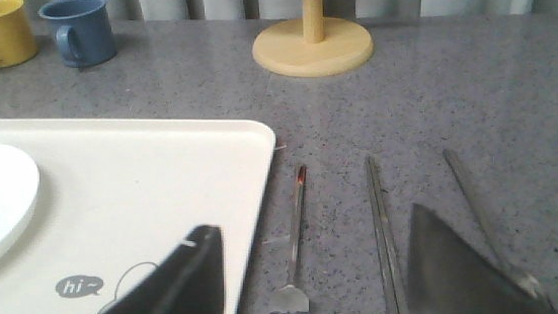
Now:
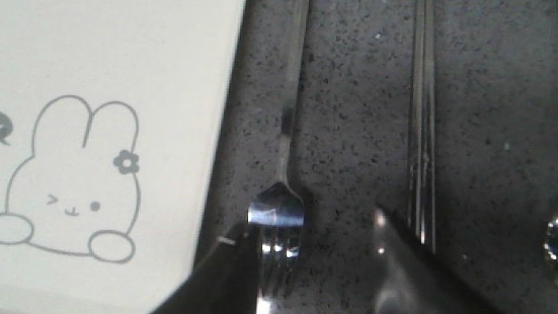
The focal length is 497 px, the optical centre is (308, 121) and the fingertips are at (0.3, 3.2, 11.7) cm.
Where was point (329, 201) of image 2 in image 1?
[328, 306]
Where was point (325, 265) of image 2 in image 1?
out of view
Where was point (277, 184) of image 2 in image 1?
[289, 288]
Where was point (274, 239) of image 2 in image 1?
out of view
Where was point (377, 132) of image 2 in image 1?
[356, 261]
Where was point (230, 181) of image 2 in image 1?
[254, 301]
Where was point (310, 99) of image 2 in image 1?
[308, 247]
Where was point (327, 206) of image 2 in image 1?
[327, 309]
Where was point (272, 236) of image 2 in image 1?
out of view
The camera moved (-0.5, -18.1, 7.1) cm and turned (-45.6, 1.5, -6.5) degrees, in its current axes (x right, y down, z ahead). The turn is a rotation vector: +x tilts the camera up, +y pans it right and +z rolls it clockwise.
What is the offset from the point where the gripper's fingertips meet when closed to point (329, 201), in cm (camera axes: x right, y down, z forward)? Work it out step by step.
Match in image 1: (328, 306)
Lens distortion: small
With the camera's turn undone = (328, 306) rotated by (45.6, -1.5, 6.5) degrees = (317, -111)
Parallax in y = -111 - 201 = -312 px
Pixels from centre = -111 - 121 = -232 px
Depth = (focal length * move down - pixels from centre * move ahead) / parallax = (497 * (-18.1) - (-232) * 7.1) / (-312) = (-8995.7 - (-1647.2)) / (-312) = -7348.5 / (-312) = 23.6 cm
Right of the camera = (x - centre x) * depth / focal length = (329 - 308) * 23.6 / 497 = 1.0 cm
Down from the camera = (y - centre y) * depth / focal length = (201 - 121) * 23.6 / 497 = 3.8 cm
Offset = (right, down, depth) - fingertips = (1.0, 3.8, 23.6) - (0.3, 3.2, 11.7) = (0.7, 0.6, 11.9) cm
Would the fingertips close on that exact spot? no
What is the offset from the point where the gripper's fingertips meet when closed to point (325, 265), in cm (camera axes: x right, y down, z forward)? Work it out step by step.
Match in image 1: out of view, so can't triangulate
Depth ~ 22.9 cm
Right of the camera = (x - centre x) * depth / focal length = (325 - 308) * 22.9 / 497 = 0.8 cm
Down from the camera = (y - centre y) * depth / focal length = (265 - 121) * 22.9 / 497 = 6.6 cm
Offset = (right, down, depth) - fingertips = (0.8, 6.6, 22.9) - (0.3, 3.2, 11.7) = (0.5, 3.4, 11.2) cm
Would the fingertips close on that exact spot? no
